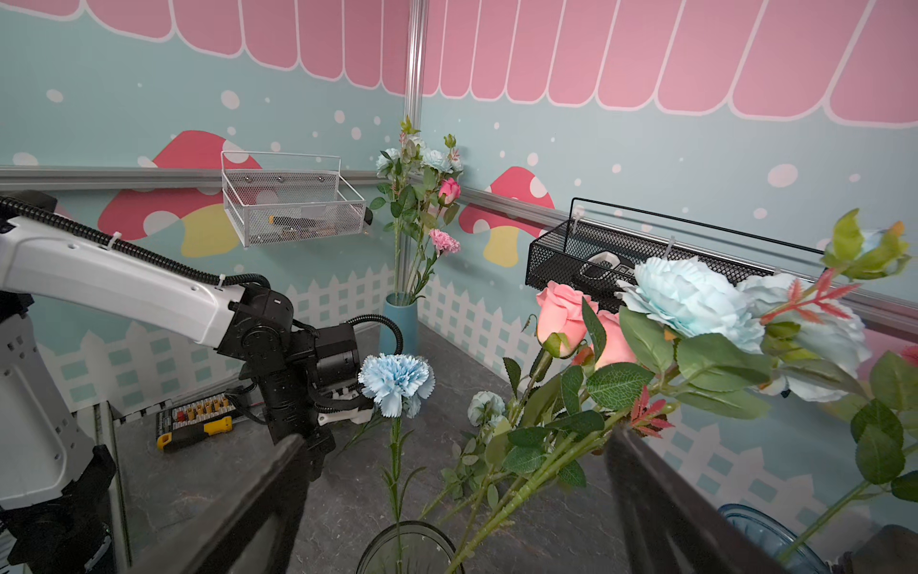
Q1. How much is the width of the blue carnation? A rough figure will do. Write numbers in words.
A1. Three inches

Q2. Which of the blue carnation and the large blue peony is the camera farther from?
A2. The blue carnation

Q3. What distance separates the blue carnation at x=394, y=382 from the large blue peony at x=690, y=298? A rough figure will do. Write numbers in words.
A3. Nine inches

